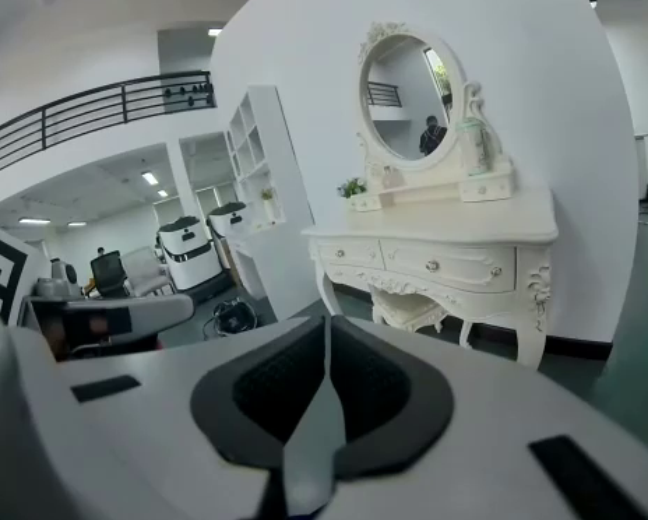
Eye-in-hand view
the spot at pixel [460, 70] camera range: 46.1 cm.
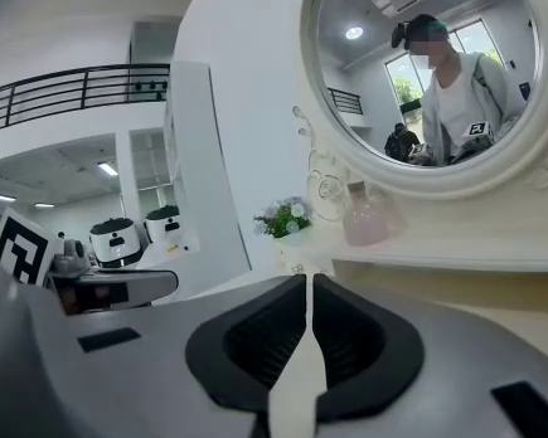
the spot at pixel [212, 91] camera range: 102.6 cm.
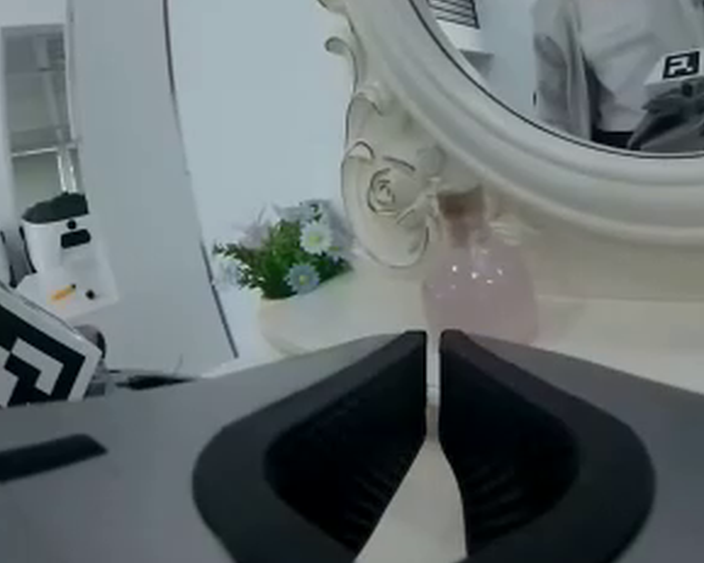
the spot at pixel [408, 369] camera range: 10.9 cm.
